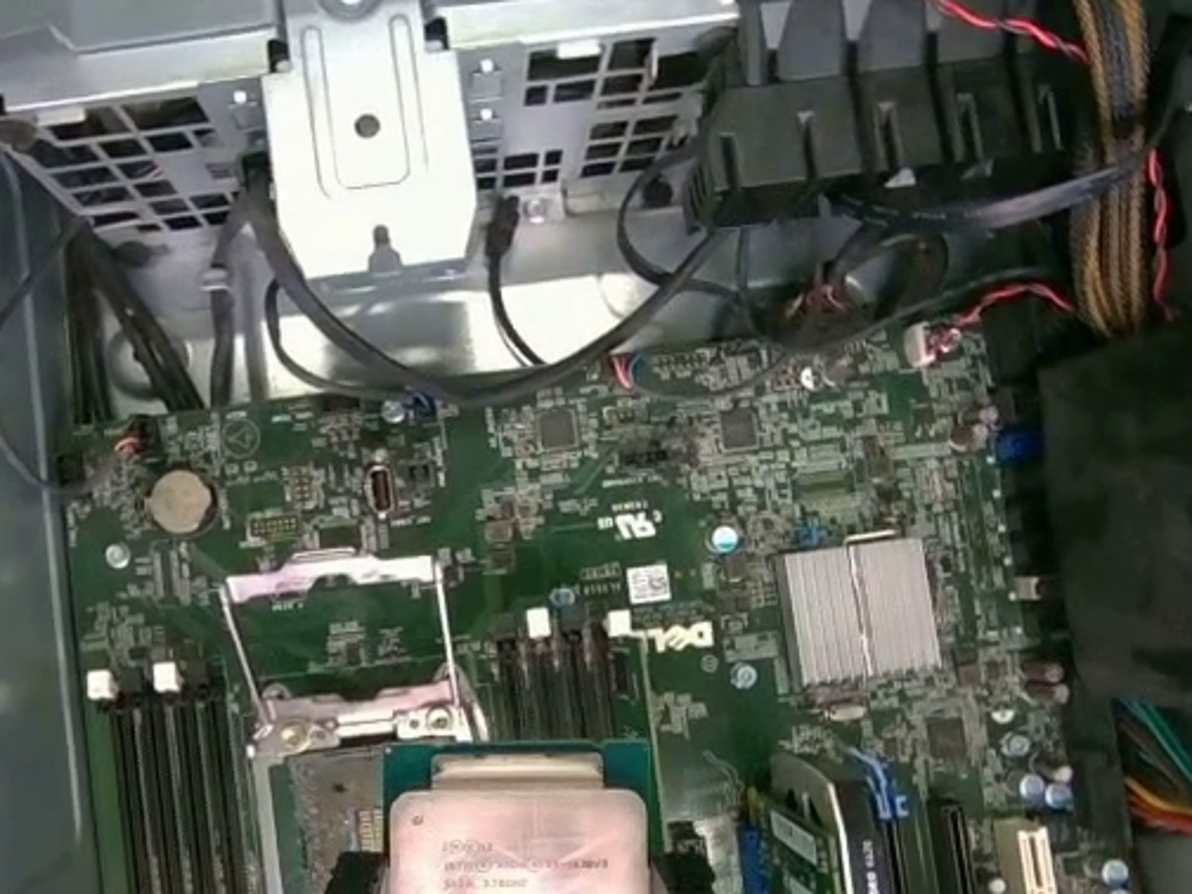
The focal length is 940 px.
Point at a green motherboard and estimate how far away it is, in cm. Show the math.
Position in the image: (767, 587)
Endpoints: (88, 713), (1055, 688)
Size in the image = sqrt((1055 - 88)^2 + (713 - 688)^2) = 967 px
True size ≈ 30.3 cm
Distance = focal length * true size / size in the image = 940 * 30.3 / 967 = 29.5 cm
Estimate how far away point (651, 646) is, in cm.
29.9
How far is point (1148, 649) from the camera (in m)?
0.242
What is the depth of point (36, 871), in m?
0.263
